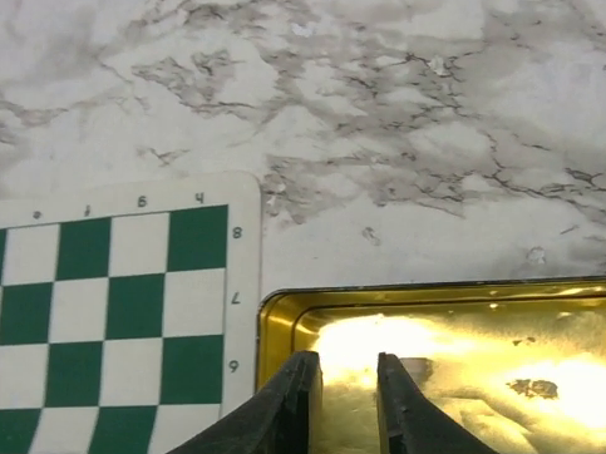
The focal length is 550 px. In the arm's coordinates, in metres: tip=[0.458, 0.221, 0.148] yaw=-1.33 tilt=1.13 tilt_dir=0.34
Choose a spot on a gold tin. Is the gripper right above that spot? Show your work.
Gold tin: pixel (542, 358)
Going straight down, the gripper lands at: (407, 394)
Offset right in the picture ~ 0.065 m
Offset up in the picture ~ 0.016 m
Picture right, in the arm's axes = (cos(yaw), sin(yaw)) = (cos(-1.33), sin(-1.33)) = (0.238, -0.971)
Picture up, in the arm's axes = (-sin(yaw), cos(yaw)) = (0.971, 0.238)
Move = offset right * picture right + offset up * picture up = 0.065 * (0.238, -0.971) + 0.016 * (0.971, 0.238) = (0.031, -0.059) m
New position = tip + move = (0.458, 0.221) + (0.031, -0.059) = (0.489, 0.162) m
Length of the move = sqrt(0.031**2 + (-0.059)**2) = 0.067 m
Lined up (within 0.02 m)? 0.067 >= 0.02, so no
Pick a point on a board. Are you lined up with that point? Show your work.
Board: pixel (44, 317)
Going straight down, the gripper lands at: (407, 394)
Offset right in the picture ~ -0.214 m
Offset up in the picture ~ 0.047 m
Picture right, in the arm's axes = (cos(yaw), sin(yaw)) = (cos(-1.33), sin(-1.33)) = (0.238, -0.971)
Picture up, in the arm's axes = (-sin(yaw), cos(yaw)) = (0.971, 0.238)
Move = offset right * picture right + offset up * picture up = -0.214 * (0.238, -0.971) + 0.047 * (0.971, 0.238) = (-0.005, 0.219) m
New position = tip + move = (0.458, 0.221) + (-0.005, 0.219) = (0.453, 0.440) m
Length of the move = sqrt((-0.005)**2 + 0.219**2) = 0.219 m
Lined up (within 0.02 m)? 0.219 >= 0.02, so no
